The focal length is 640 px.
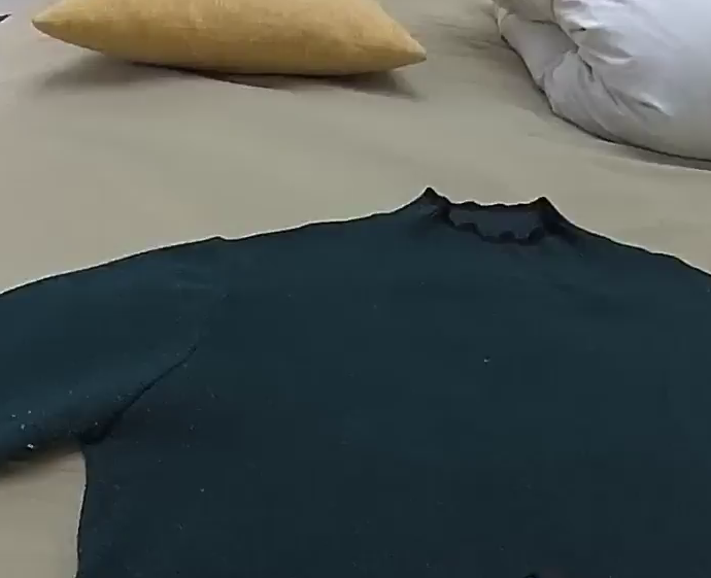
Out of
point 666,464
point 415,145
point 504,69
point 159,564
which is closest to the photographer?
point 159,564

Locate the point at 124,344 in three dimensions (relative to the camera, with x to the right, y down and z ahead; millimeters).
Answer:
(-118, 27, 308)

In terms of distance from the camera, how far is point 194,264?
36.8 cm

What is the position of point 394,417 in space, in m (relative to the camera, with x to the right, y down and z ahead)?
(0.018, 0.059, 0.288)

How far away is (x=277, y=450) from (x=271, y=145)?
330 mm

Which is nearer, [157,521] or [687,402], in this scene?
[157,521]

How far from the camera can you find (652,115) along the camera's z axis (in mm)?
616

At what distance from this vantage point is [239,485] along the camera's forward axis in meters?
0.246

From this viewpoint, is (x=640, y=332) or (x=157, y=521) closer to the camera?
(x=157, y=521)

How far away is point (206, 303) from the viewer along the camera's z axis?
0.339 metres

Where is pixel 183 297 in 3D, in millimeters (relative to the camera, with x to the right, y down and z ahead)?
(-95, 4, 343)

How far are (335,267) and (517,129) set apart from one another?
0.345 meters

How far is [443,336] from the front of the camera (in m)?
0.340

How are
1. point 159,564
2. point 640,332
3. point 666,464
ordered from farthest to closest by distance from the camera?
1. point 640,332
2. point 666,464
3. point 159,564

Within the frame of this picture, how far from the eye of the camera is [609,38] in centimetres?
59.6

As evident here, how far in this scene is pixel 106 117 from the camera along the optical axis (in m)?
0.566

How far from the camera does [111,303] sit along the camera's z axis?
335 millimetres

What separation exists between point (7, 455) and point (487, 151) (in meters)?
0.469

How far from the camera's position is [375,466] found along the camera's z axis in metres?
0.264

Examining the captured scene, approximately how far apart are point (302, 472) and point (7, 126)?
19.70 inches

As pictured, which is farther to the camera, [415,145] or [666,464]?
[415,145]

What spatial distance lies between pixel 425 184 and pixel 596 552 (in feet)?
1.048

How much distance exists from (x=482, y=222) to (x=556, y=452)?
0.208m
